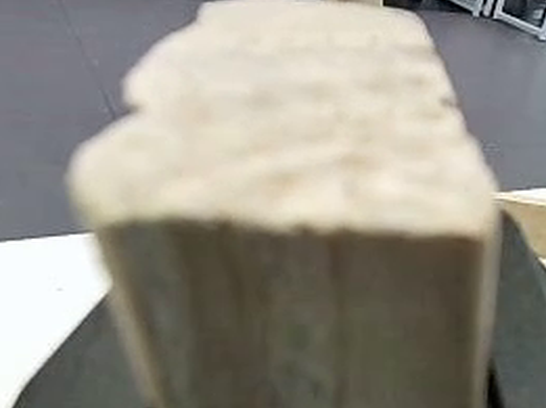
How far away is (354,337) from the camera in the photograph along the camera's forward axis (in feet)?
0.170

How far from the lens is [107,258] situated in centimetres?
5.2

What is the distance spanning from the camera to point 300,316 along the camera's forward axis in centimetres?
5.2

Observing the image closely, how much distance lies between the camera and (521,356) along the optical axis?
0.057m

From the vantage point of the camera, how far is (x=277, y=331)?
53 mm

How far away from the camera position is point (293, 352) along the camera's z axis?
0.175ft

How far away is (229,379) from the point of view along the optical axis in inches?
2.18

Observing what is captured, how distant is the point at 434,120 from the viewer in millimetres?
59

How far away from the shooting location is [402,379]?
5.3 centimetres
